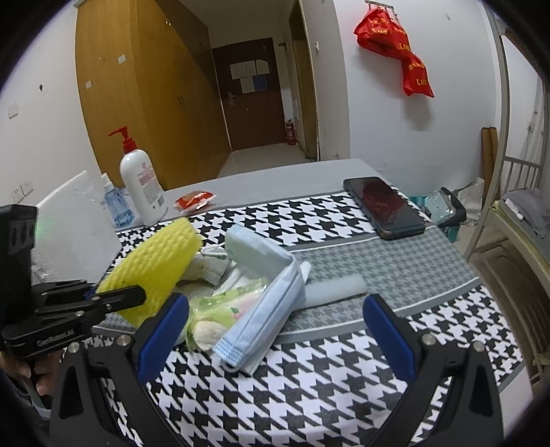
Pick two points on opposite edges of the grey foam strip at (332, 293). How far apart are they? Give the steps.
Real span ≈ 2.2 cm
Edges: (329, 279), (334, 302)
Apparent span = √((334 - 329)² + (302 - 279)²) = 24 px
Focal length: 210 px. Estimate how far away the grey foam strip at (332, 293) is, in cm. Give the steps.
Depth = focal length · real span / apparent span = 210 · 2.2 / 24 = 19.3 cm
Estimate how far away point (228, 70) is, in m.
2.732
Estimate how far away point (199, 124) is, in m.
2.109
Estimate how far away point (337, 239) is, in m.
0.257
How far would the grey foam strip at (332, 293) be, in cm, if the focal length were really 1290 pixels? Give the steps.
Depth = focal length · real span / apparent span = 1290 · 2.2 / 24 = 118.3 cm
